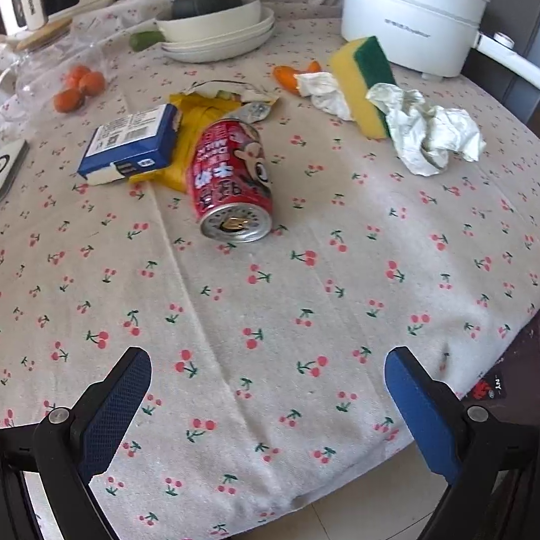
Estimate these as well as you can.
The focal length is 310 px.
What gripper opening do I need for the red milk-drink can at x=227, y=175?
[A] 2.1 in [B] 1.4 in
[A]
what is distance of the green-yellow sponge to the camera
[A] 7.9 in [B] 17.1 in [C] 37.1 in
[A]
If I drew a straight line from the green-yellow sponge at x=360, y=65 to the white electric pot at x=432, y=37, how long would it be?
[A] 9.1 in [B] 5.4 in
[A]
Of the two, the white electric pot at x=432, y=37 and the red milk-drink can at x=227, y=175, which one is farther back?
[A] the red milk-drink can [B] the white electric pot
[B]
